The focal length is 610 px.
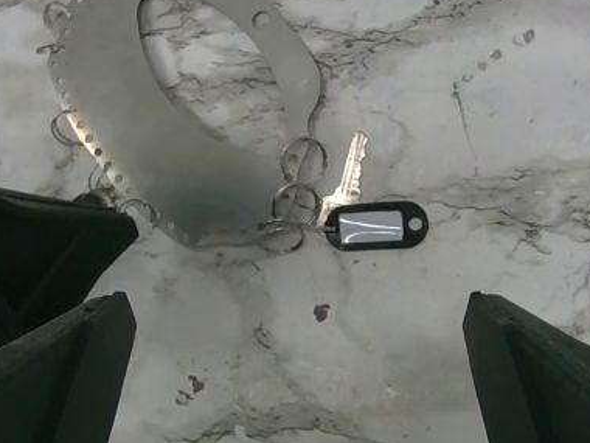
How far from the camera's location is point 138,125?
0.33 m

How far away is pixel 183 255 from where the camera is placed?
32.2 centimetres

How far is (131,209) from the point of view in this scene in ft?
1.09

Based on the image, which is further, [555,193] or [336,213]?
[336,213]

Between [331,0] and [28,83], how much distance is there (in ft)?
0.61

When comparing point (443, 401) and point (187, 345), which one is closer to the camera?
point (443, 401)

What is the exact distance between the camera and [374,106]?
11.39 inches

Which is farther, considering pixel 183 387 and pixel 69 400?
pixel 183 387

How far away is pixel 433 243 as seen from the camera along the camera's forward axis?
27.9cm

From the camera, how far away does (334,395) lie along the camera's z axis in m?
0.29

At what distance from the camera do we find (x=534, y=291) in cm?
26.3

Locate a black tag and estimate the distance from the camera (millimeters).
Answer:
(376, 226), 287 millimeters

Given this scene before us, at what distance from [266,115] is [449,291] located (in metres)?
0.12

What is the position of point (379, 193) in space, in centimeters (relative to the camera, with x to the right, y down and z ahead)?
(4.0, -1.3, 28.8)

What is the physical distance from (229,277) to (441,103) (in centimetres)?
13.5

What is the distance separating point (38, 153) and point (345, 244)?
0.623ft

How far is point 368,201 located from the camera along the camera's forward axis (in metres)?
0.29

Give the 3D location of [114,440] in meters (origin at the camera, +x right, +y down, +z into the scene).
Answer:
(-0.099, 0.120, 0.334)
